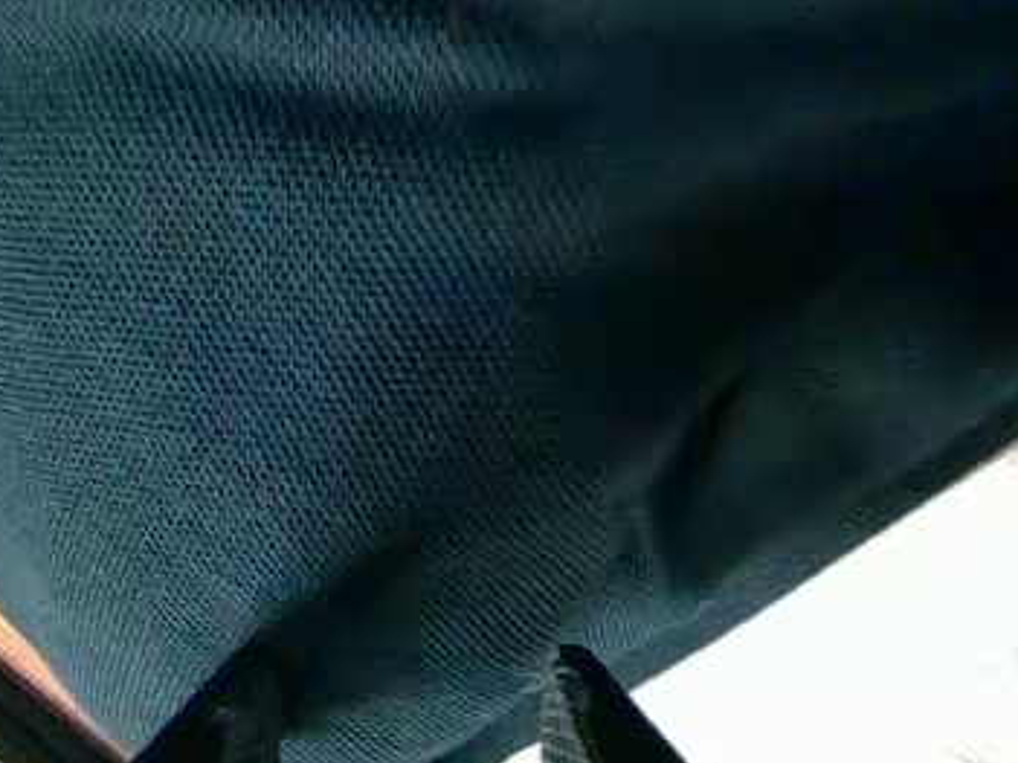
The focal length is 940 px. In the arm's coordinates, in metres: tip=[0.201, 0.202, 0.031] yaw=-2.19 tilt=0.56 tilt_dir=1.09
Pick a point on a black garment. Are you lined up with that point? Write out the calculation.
Black garment: pixel (424, 245)
Going straight down, the gripper lands at: (435, 690)
Gap right in the image: about -0.003 m
Gap up in the image: about 0.048 m
Image right, in the arm's axes = (cos(yaw), sin(yaw)) = (cos(-2.19), sin(-2.19)) = (-0.580, -0.814)
Image up, in the arm's axes = (-sin(yaw), cos(yaw)) = (0.814, -0.580)
Move = gap right * image right + gap up * image up = -0.003 * (-0.580, -0.814) + 0.048 * (0.814, -0.580) = (0.041, -0.025) m
Target = tip + move = (0.201, 0.202) + (0.041, -0.025) = (0.242, 0.177) m
Distance to move = sqrt(0.041^2 + (-0.025)^2) = 0.048 m
Lined up (within 0.02 m)? 0.048 >= 0.02, so no
